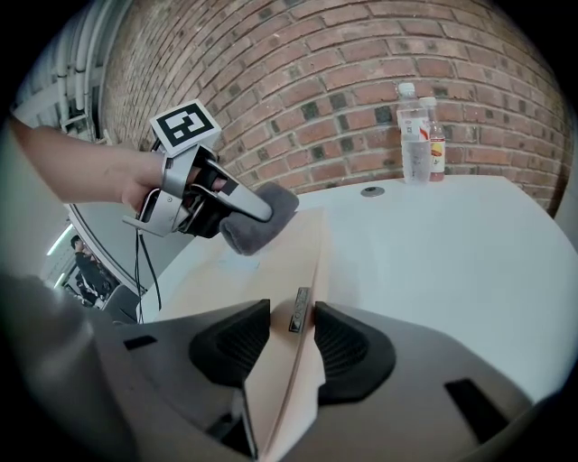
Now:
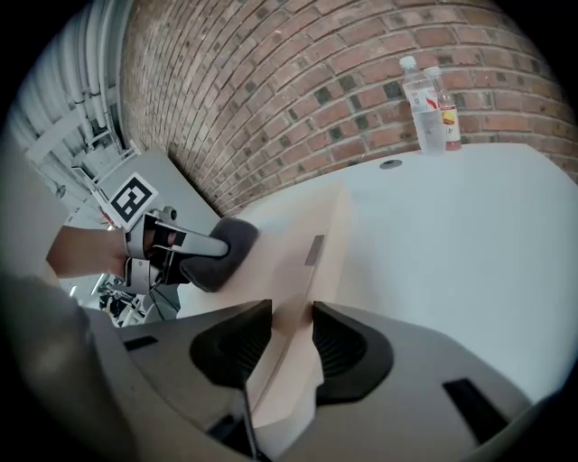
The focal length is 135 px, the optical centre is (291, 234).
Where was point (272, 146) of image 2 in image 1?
[248, 158]
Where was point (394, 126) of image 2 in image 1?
[379, 152]
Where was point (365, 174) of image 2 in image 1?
[345, 200]
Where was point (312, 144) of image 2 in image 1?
[291, 161]
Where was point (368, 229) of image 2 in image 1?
[351, 269]
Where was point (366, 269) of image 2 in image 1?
hidden
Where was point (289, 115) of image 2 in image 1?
[271, 127]
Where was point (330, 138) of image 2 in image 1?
[312, 157]
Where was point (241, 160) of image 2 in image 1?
hidden
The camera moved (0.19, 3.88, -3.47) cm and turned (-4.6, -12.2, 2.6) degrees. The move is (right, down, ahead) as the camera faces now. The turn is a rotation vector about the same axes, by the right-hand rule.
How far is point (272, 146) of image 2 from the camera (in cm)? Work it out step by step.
Match in image 1: (248, 158)
Lens distortion: too large to triangulate
Estimated depth ~ 47.6 cm
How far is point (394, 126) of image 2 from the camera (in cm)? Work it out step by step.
Match in image 1: (379, 152)
Lens distortion: too large to triangulate
Estimated depth ~ 26.0 cm
